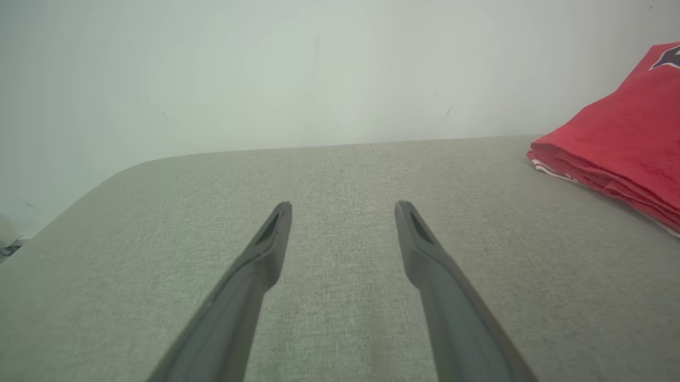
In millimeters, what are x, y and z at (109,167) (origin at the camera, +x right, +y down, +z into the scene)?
(-542, -41, 588)

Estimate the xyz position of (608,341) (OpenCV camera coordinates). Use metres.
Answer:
(0.168, 0.098, 0.149)

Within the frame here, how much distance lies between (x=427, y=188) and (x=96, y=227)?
36.7cm

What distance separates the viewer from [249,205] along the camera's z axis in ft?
0.910

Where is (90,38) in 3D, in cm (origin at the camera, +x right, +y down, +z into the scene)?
(-46.7, -27.4, 45.4)

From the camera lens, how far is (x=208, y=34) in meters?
0.467

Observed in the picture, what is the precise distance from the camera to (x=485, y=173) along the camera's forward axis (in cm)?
30.4

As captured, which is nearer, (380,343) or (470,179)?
(380,343)

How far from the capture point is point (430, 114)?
571 millimetres

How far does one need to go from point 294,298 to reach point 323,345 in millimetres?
39

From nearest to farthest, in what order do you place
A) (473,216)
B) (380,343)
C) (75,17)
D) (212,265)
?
(380,343)
(212,265)
(473,216)
(75,17)

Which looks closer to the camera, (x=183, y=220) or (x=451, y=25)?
(x=183, y=220)

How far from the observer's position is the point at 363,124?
0.575m

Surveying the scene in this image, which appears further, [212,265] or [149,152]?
[149,152]

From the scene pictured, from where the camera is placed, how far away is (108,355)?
15.9 cm

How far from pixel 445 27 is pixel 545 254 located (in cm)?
45.4

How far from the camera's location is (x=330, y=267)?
0.666 ft

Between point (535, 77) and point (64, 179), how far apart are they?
111.3 centimetres

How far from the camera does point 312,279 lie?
19.6 cm

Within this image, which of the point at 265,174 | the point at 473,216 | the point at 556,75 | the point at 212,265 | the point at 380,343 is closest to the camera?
the point at 380,343

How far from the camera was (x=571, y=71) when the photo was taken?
1.756 feet

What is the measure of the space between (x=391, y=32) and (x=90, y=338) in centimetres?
57.4

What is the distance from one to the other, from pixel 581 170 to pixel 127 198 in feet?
1.756
